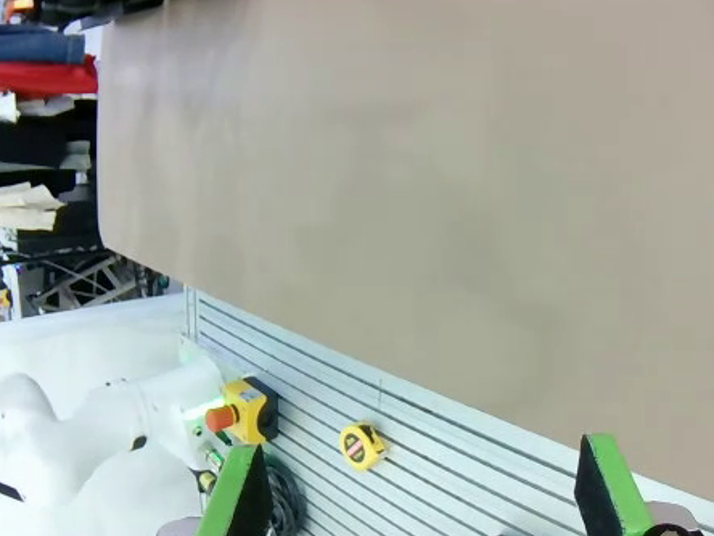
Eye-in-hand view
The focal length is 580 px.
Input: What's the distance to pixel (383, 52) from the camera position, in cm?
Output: 44.2cm
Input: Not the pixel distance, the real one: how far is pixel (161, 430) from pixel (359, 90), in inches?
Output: 26.6in
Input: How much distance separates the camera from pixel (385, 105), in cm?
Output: 44.7cm
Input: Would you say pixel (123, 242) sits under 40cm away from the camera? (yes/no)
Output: No
